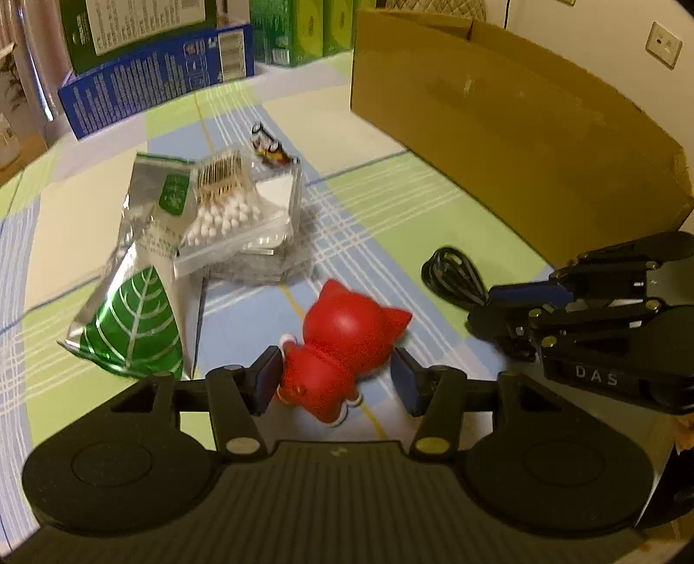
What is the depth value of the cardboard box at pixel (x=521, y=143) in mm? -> 200
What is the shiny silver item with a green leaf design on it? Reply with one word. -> Packet
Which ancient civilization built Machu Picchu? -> The Inca
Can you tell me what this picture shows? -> A black robot gripper is reaching around a small red toy on a table covered with a checked cloth, with packages and boxes nearby.
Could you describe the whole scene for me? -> A black gripper is poised around a small red figure with pointed ears on a tabletop with a green, blue and cream checked cloth. Behind it are a silver and green packet, a clear bag of cotton swabs and a few boxes, with a large open brown box to the right. Part of another black robot arm comes in from the right side, near a coiled black cable.
